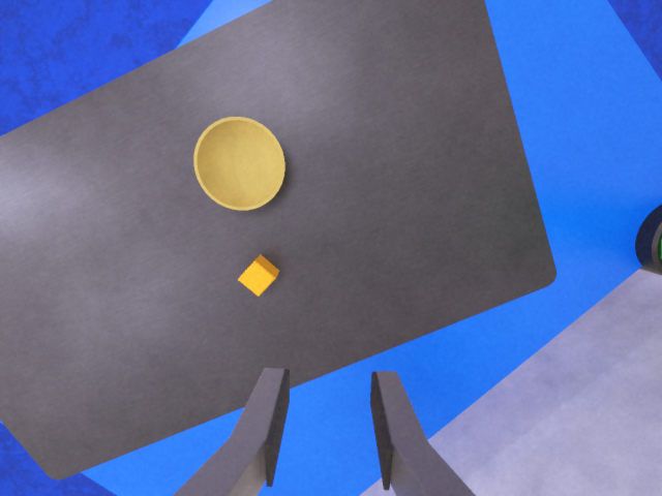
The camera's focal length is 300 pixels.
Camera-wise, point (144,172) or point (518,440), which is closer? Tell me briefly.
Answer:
Looks like point (144,172).
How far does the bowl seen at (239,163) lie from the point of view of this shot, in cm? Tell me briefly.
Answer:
About 30.1 centimeters.
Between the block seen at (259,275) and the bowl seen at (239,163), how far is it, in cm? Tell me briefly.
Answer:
~11.5 centimeters
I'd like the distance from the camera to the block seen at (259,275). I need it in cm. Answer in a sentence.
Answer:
Its depth is about 30.3 centimeters.
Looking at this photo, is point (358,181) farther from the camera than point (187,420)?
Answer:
no
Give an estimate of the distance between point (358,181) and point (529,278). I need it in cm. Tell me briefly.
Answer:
roughly 22.8 centimeters
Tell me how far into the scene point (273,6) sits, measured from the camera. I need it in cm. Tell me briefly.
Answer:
Close to 27.3 centimeters.
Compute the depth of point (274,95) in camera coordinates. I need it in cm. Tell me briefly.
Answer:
Maybe 29.1 centimeters.
